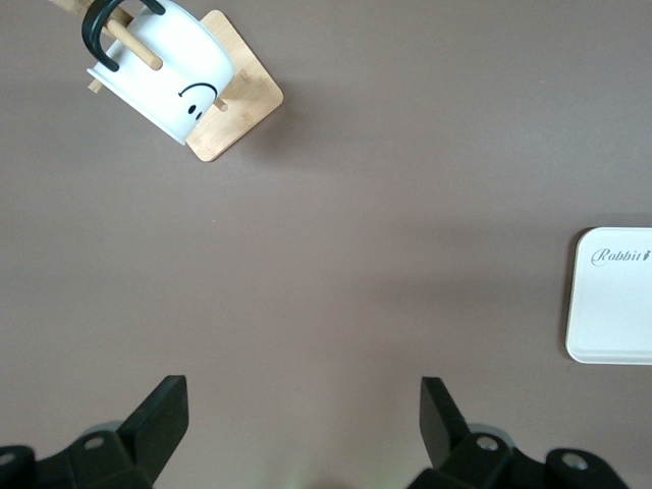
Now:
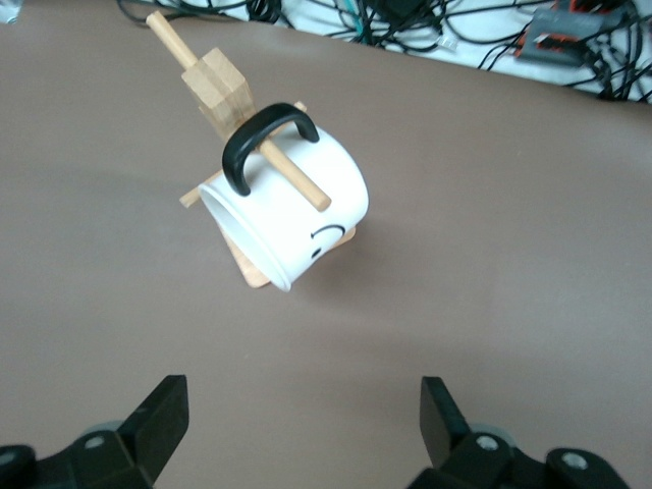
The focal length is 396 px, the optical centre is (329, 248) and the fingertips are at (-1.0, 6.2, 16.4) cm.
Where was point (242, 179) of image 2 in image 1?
[105, 56]
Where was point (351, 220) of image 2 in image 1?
[217, 78]
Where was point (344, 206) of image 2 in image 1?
[203, 66]
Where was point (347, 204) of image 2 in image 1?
[206, 63]
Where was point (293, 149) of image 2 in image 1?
[147, 23]
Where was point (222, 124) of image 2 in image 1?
[74, 12]
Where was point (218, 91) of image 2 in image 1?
out of view
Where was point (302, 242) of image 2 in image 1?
[174, 102]
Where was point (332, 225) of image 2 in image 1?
[196, 84]
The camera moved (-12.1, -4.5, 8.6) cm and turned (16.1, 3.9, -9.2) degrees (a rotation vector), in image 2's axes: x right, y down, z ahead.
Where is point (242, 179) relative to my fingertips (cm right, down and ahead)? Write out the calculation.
In image 1: (105, 56)
Lens distortion: small
Corrected for the turn = (105, 56) rotated by (-16.1, -3.9, 9.2) degrees = (116, 143)
Parallax in x = 116 − 242 = -126 px
Pixels from centre = 116 − 329 = -213 px
Depth = (focal length × move right − pixels from centre × move ahead) / parallax = (396 × (-12.1) − (-213) × 8.6) / (-126) = (-4791.6 − (-1831.8)) / (-126) = -2959.8 / (-126) = 23.5 cm
Right of the camera = (x − centre x) × depth / focal length = (242 − 329) × 23.5 / 396 = -5.2 cm
Down from the camera = (y − centre y) × depth / focal length = (179 − 248) × 23.5 / 396 = -4.1 cm
From the fingertips = (right, down, depth) − fingertips = (-5.2, -4.1, 23.5) − (-1.0, 6.2, 16.4) = (-4.2, -10.3, 7.1) cm
Would the fingertips close on that exact spot? no
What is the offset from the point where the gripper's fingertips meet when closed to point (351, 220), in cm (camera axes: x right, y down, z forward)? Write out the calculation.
In image 1: (217, 78)
Lens distortion: small
Corrected for the turn = (217, 78) rotated by (-16.1, -3.9, 9.2) degrees = (216, 180)
Parallax in x = 216 − 351 = -135 px
Pixels from centre = 216 − 329 = -113 px
Depth = (focal length × move right − pixels from centre × move ahead) / parallax = (396 × (-12.1) − (-113) × 8.6) / (-135) = (-4791.6 − (-971.8)) / (-135) = -3819.8 / (-135) = 28.3 cm
Right of the camera = (x − centre x) × depth / focal length = (351 − 329) × 28.3 / 396 = 1.6 cm
Down from the camera = (y − centre y) × depth / focal length = (220 − 248) × 28.3 / 396 = -2.0 cm
From the fingertips = (right, down, depth) − fingertips = (1.6, -2.0, 28.3) − (-1.0, 6.2, 16.4) = (2.6, -8.2, 11.9) cm
Would the fingertips close on that exact spot? no
